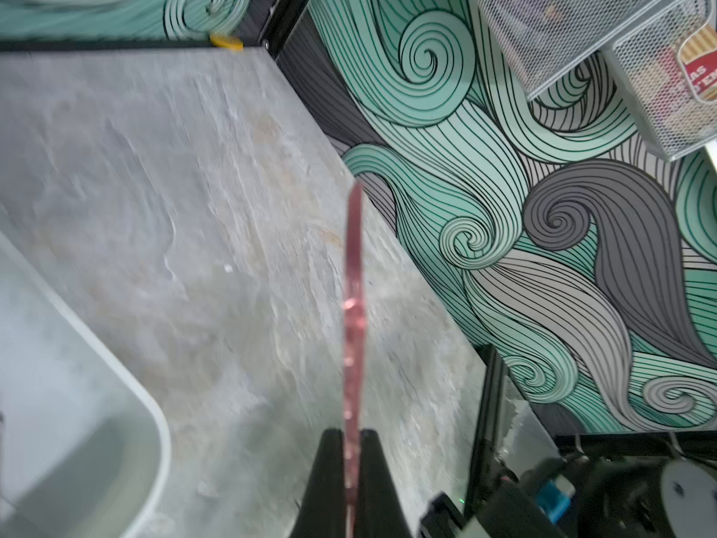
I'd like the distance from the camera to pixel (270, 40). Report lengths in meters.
0.544
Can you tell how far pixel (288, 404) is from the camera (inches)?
12.7
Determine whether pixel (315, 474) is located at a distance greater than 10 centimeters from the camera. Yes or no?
No.
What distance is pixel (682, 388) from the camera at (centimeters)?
58.4
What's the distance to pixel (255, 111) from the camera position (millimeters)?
453
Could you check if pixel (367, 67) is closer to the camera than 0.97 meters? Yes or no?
Yes.
